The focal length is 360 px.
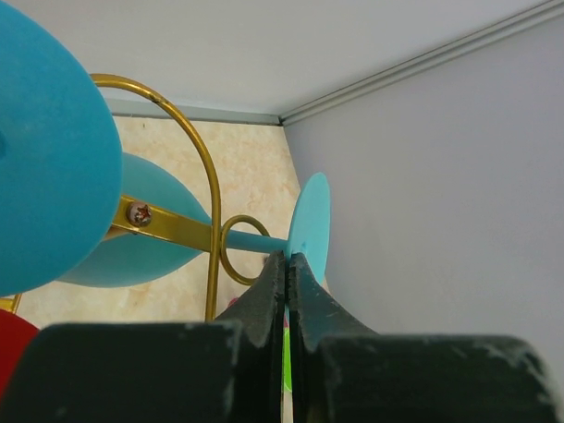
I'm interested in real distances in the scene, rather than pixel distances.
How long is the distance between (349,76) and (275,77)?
20.8 cm

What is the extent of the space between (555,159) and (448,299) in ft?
1.247

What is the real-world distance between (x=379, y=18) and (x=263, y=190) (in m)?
0.403

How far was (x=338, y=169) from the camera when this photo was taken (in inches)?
36.91

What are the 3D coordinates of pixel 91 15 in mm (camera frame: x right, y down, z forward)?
(-186, -192, 353)

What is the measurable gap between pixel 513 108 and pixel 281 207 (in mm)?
533

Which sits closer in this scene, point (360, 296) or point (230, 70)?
point (230, 70)

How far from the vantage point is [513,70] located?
2.378 ft

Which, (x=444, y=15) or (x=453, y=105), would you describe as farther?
(x=453, y=105)

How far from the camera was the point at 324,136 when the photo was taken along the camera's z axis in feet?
3.096

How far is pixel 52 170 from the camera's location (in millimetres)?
115

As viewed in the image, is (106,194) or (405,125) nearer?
(106,194)

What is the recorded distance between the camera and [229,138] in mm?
737

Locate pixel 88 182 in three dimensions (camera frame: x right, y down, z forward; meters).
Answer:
(-0.066, -0.010, 0.123)

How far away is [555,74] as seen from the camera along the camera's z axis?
2.269ft

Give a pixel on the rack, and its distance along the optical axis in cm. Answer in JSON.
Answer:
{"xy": [171, 227], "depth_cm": 16.7}

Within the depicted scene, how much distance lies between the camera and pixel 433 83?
79.9cm

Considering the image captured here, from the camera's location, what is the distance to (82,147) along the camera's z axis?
0.119 metres
